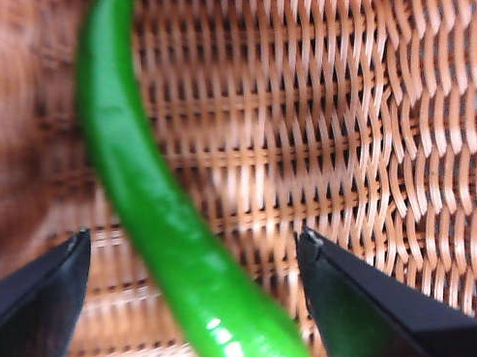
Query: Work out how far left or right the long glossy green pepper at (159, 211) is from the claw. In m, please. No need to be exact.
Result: Left 0.01 m
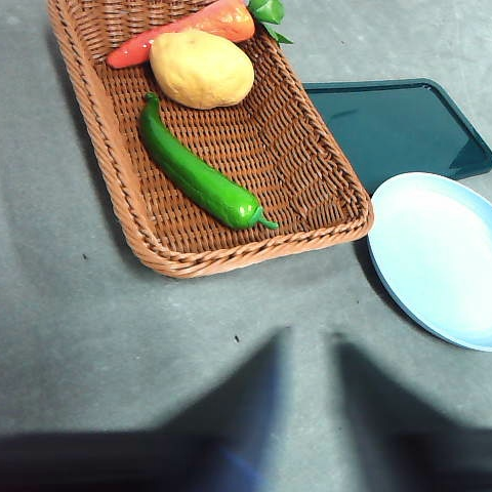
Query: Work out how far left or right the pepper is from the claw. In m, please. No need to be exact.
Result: Left 0.09 m
